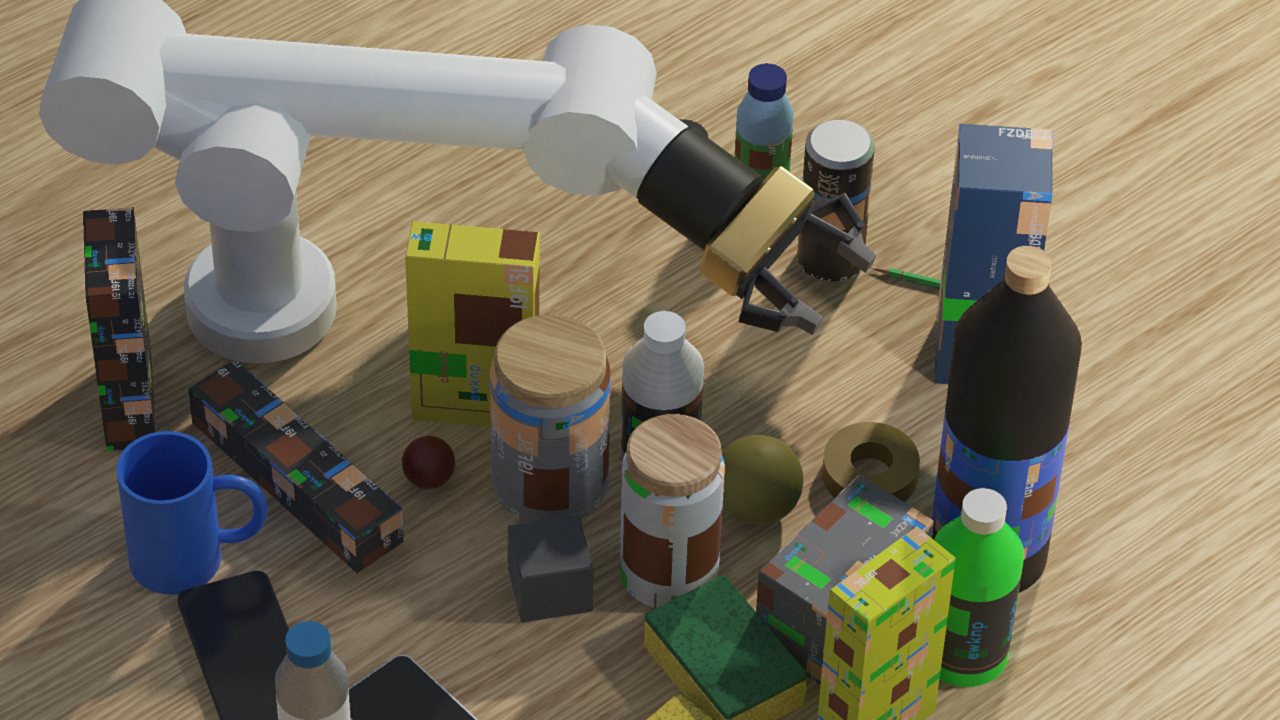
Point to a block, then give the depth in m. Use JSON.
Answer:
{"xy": [550, 568], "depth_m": 2.623}

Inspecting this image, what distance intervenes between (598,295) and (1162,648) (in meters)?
0.53

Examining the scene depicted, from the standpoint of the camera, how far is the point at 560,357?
263.1 cm

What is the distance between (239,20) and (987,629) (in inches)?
35.24

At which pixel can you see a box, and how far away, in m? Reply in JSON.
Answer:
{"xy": [888, 634], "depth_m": 2.475}

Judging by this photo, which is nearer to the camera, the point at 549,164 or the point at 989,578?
the point at 989,578

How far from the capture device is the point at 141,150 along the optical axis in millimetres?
2668

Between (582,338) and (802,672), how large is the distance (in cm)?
28.8

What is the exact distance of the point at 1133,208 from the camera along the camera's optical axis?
2.94 metres

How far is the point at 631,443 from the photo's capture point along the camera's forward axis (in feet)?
8.47

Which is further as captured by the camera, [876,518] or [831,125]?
[831,125]

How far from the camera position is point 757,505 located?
2678 mm

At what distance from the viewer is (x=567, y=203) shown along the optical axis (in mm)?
2937

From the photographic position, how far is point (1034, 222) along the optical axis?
8.783 feet

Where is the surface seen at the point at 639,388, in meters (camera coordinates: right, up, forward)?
(0.000, -0.021, 2.674)

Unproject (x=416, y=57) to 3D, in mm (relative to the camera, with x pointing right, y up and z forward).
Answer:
(-166, 225, 2732)

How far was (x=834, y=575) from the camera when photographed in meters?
2.59

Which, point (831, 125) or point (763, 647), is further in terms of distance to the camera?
point (831, 125)

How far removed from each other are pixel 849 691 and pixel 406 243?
0.60 m
